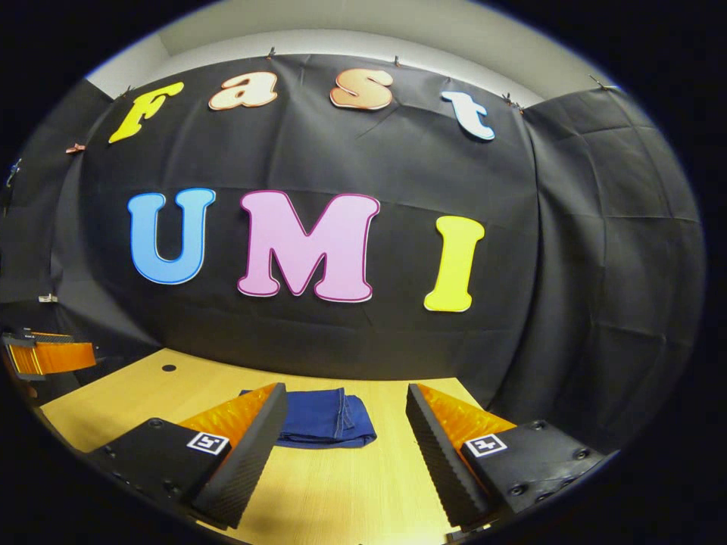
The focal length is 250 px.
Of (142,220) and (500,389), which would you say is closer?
(142,220)

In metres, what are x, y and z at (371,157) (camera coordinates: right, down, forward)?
(0.027, -0.355, 0.590)

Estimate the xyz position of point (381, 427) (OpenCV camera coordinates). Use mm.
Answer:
(53, 429, 482)

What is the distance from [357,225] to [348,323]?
0.975ft

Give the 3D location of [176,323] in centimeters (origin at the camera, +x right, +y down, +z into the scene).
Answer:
(-61.8, 19.1, 61.1)

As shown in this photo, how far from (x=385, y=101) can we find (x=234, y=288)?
2.514 feet

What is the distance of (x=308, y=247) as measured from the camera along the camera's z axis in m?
0.60

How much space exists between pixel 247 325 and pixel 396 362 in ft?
1.53

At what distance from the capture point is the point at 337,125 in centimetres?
56.3

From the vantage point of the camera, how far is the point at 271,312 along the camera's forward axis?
2.019ft

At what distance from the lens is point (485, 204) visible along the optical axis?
65.0cm

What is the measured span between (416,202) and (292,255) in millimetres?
366

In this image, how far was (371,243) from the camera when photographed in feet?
2.04

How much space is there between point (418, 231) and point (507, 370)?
2.244 feet

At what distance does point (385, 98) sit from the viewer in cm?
55.8

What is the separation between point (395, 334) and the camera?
669 mm

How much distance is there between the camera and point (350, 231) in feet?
1.99

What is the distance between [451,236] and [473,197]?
16.0 cm

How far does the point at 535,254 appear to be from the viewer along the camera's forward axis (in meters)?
0.70

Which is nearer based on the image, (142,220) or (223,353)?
(142,220)
